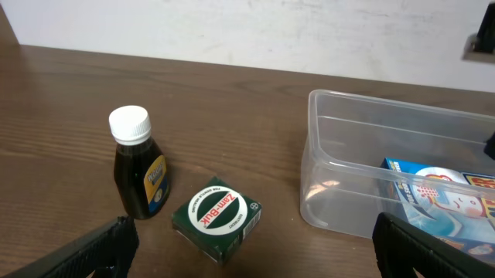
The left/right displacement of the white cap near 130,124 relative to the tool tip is 9.3 centimeters left.
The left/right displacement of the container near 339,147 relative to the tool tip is 11.8 centimeters right.
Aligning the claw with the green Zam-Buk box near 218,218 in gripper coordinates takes 2.8 centimeters left and 9.5 centimeters down.
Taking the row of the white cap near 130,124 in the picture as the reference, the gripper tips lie below it.
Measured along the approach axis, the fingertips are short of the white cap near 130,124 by 11.2 centimeters.
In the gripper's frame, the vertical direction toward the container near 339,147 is down.
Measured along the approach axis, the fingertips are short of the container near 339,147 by 21.8 centimeters.
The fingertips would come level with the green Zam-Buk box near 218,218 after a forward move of 10.6 centimeters.
